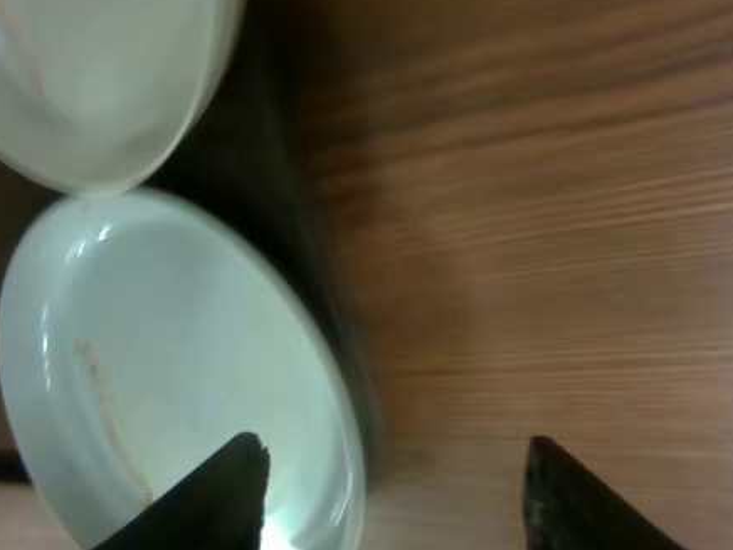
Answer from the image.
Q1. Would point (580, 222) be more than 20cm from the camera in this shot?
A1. no

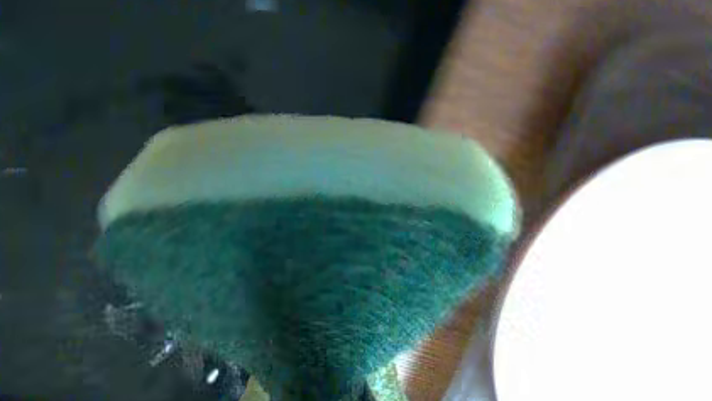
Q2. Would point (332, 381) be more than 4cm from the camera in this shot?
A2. yes

